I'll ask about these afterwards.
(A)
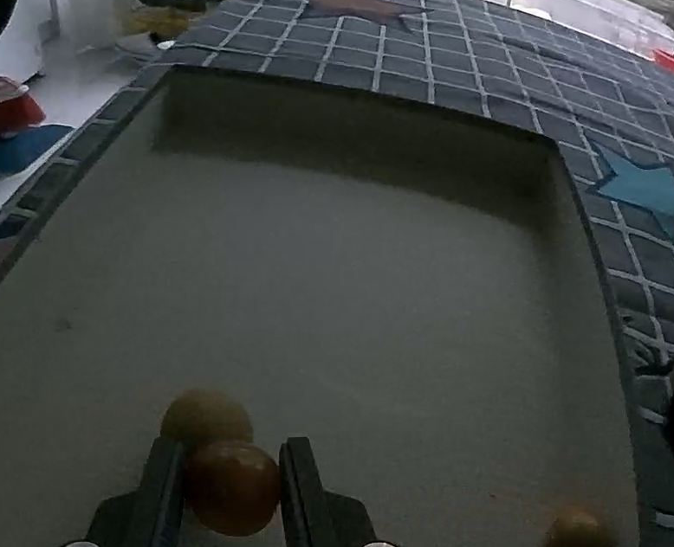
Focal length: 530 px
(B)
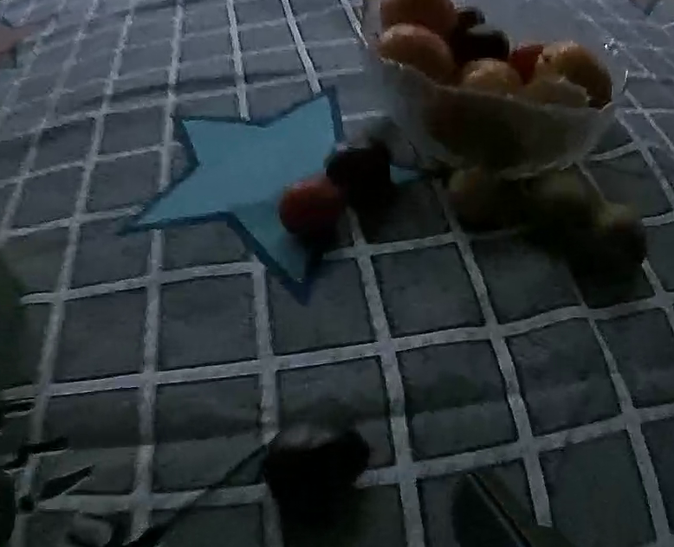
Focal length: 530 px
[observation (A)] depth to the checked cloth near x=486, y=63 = 42.0 cm
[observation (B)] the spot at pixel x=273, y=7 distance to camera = 34.8 cm
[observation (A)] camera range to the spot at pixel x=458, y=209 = 25.6 cm
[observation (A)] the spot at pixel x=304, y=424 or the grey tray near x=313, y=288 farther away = the grey tray near x=313, y=288
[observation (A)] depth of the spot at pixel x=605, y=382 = 16.7 cm
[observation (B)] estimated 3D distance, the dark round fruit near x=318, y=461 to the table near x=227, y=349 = 5.5 cm
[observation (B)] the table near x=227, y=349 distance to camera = 17.3 cm
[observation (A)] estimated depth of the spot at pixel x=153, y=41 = 152.9 cm
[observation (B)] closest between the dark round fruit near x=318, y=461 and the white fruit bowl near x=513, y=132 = the dark round fruit
